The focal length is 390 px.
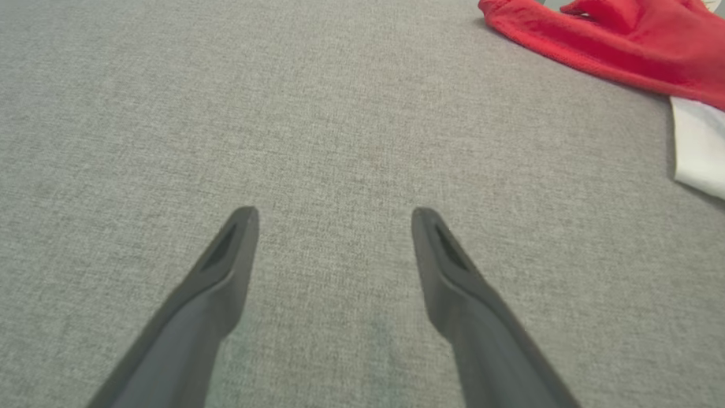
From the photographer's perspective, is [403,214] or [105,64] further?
[105,64]

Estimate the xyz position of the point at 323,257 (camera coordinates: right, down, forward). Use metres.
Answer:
(-0.014, 0.020, 0.142)

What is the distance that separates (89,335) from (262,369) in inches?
2.20

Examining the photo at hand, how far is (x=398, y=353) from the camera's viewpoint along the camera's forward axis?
0.421 feet

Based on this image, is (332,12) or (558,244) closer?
(558,244)

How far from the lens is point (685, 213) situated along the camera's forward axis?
19.1 centimetres

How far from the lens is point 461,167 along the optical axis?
0.182 metres

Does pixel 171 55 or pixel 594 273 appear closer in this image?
pixel 594 273

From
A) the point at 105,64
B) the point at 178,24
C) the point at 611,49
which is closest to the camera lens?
the point at 105,64

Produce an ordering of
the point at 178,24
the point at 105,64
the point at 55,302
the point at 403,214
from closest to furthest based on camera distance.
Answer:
1. the point at 55,302
2. the point at 403,214
3. the point at 105,64
4. the point at 178,24

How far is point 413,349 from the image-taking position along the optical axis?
13.0 centimetres

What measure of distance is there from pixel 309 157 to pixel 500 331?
115mm

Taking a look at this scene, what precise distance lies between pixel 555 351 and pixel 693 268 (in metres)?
0.084

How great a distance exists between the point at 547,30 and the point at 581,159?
0.113 m

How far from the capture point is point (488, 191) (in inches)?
6.93

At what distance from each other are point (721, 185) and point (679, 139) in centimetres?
3.5

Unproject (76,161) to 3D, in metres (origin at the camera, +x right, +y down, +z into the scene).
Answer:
(-0.120, -0.018, 0.149)

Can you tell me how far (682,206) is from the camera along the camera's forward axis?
194mm

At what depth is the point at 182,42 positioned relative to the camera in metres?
0.212

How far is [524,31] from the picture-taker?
0.271m

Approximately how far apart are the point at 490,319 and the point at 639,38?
28.2 cm

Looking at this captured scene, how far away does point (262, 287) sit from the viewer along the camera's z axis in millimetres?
130

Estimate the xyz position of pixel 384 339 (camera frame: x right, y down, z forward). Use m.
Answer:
(0.007, 0.045, 0.130)
